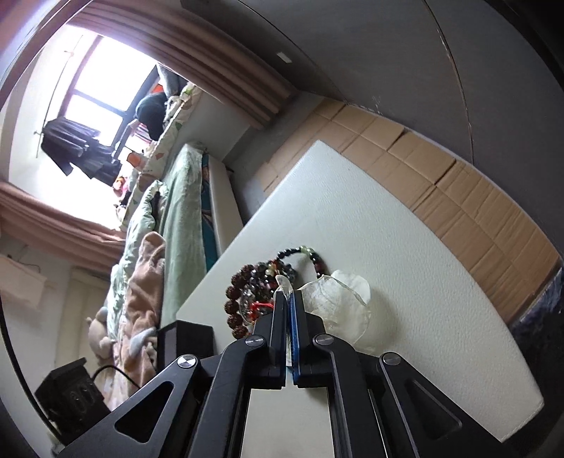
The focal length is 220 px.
Query: What's the extra depth of the point at column 112, row 173 beyond the point at column 150, row 257?
Result: about 0.995 meters
Query: What's the extra depth of the point at column 148, row 121 beyond the point at column 186, row 92?
Result: about 0.216 meters
Query: What's the extra depth of the point at column 208, row 355 beyond the point at column 465, row 311?
Result: about 0.174 meters
Query: From the camera, how far is the point at column 180, row 219?
Result: about 0.702 meters
Query: For the log: distance between the point at column 148, row 121 and the point at column 180, row 219?
Result: about 1.456 meters
Query: The point at column 150, row 257 to the point at column 465, row 311, how far?
Result: about 0.784 meters
